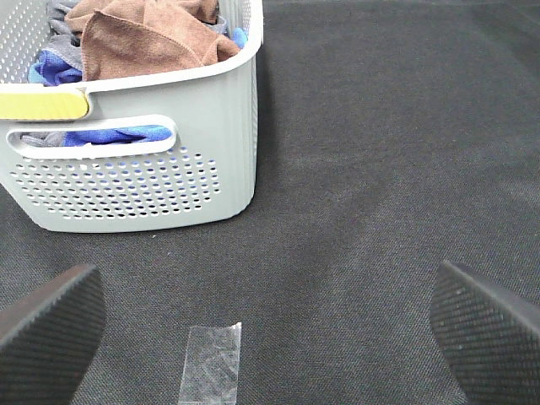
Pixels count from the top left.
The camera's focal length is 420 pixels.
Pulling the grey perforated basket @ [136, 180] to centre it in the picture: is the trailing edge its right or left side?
left
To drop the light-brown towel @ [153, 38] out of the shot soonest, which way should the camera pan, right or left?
right
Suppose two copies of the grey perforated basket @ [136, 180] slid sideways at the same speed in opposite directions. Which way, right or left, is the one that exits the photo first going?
left
